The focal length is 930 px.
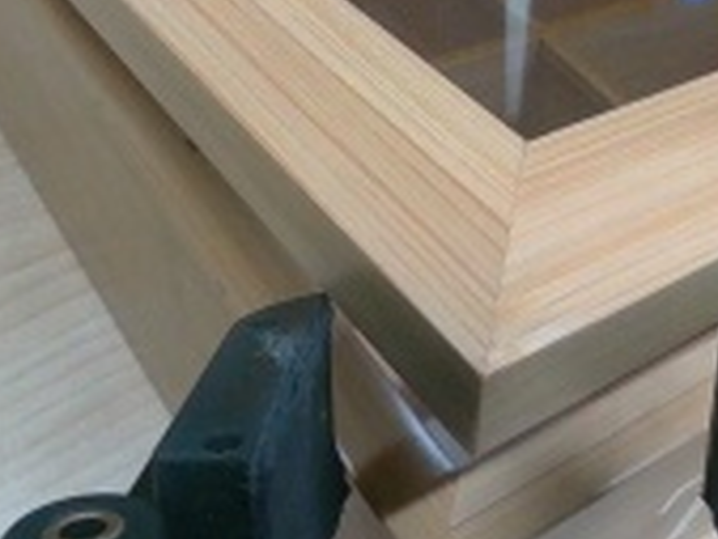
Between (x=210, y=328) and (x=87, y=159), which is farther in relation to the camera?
(x=87, y=159)

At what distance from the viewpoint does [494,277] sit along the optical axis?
0.282 feet

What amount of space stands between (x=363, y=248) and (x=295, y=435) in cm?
1.9

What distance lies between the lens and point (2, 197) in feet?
0.786

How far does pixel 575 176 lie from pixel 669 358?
31 millimetres

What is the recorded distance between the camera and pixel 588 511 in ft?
0.350

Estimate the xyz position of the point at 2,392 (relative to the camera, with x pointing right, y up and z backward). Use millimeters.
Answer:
(-75, -27, -202)

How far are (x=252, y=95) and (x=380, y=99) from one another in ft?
0.046

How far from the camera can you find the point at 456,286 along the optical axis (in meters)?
0.085

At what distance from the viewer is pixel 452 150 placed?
9.8cm

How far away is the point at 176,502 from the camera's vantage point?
0.072 meters

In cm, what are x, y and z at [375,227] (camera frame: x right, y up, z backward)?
(0.2, 0.4, -9.0)

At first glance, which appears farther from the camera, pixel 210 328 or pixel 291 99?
pixel 210 328

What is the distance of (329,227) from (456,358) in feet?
0.066

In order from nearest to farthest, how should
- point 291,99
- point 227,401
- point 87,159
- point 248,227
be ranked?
point 227,401
point 291,99
point 248,227
point 87,159

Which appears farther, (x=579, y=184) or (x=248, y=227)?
(x=248, y=227)

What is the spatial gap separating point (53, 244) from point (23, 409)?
47 mm

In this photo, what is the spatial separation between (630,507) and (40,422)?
13.0cm

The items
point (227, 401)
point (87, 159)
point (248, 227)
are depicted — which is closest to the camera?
point (227, 401)

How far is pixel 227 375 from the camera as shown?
0.277ft

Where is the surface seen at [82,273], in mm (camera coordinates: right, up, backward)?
(-64, -1, -225)

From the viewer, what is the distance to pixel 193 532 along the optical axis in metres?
0.073

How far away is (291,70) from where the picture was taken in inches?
4.23
